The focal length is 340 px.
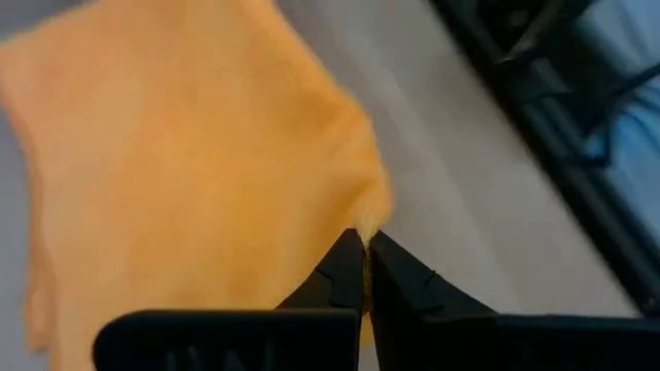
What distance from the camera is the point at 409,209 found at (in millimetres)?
166

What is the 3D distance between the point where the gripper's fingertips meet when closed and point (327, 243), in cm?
3.2

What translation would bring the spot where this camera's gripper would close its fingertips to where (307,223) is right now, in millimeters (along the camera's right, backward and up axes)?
(-21, -35, 4)

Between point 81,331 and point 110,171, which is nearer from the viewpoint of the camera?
point 81,331

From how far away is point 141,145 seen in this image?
0.164m

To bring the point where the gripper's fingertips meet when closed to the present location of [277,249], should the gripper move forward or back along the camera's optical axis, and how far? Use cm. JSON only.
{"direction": "forward", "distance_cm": 3.5}

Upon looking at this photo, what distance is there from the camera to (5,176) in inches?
6.61

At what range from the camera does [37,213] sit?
0.152 meters

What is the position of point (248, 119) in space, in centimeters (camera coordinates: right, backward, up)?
(-4.2, -16.6, 3.5)

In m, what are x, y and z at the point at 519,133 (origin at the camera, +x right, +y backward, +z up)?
(0.104, -0.184, 0.031)

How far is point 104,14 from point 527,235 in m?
0.254

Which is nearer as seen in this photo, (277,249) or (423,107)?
(277,249)

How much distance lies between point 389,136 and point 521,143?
7.3cm

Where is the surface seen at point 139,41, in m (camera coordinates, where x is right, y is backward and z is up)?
(-0.105, -0.180, 0.080)

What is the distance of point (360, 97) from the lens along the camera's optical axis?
0.191 metres

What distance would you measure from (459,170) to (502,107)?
51mm

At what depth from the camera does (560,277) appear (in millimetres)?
155

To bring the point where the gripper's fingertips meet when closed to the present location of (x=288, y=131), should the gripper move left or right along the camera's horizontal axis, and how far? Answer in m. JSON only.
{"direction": "left", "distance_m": 0.031}

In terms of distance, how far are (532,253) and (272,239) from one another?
4.85 inches

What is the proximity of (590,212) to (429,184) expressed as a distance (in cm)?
8.1

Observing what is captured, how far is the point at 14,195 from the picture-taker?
164mm

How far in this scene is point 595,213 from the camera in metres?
0.165

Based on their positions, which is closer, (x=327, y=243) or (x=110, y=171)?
(x=327, y=243)

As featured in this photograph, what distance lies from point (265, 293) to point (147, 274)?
5.3 centimetres

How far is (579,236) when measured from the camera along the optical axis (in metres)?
0.162
